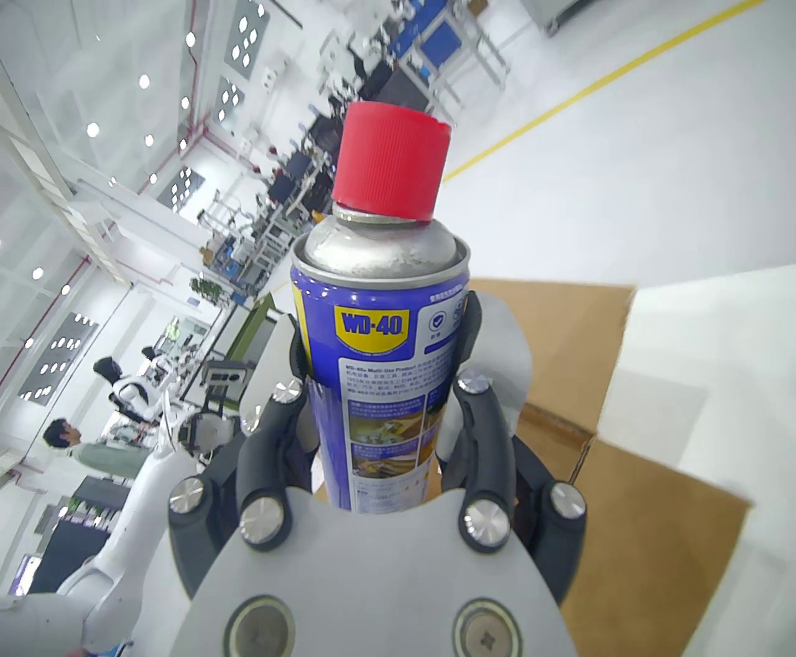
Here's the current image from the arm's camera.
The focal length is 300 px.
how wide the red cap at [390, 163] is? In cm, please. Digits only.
3
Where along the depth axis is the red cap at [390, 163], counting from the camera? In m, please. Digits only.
0.08
